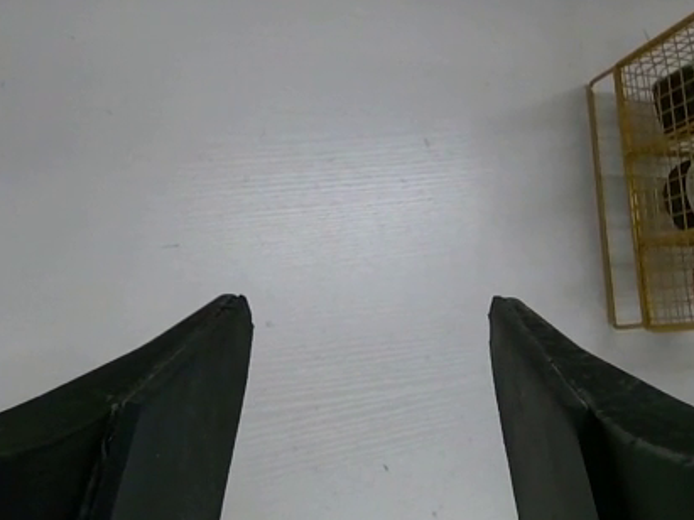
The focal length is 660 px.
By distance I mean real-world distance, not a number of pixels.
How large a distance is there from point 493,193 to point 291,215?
0.539ft

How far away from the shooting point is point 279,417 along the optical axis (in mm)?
451

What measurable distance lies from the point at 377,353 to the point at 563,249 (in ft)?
0.59

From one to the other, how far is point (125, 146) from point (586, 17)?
0.41 meters

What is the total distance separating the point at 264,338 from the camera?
45.5cm

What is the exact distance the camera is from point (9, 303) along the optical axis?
0.42 meters

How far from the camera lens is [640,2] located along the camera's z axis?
58.8 centimetres

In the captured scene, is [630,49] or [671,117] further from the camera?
[630,49]

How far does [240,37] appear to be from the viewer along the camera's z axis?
0.48 metres

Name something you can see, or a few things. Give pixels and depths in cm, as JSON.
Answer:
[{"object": "basket", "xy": [618, 161], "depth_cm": 55.2}]

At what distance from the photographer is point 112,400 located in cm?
9.0

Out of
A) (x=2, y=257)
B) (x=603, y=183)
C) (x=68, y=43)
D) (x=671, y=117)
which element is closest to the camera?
(x=2, y=257)

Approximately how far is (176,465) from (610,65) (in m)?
0.57

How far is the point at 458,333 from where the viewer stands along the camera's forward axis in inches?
19.43

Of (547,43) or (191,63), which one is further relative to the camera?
(547,43)

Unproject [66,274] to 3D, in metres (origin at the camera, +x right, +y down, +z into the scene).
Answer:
(-0.175, 0.009, 0.427)

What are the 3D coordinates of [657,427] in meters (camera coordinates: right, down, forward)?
(0.035, 0.019, 0.072)

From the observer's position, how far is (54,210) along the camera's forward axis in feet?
1.41
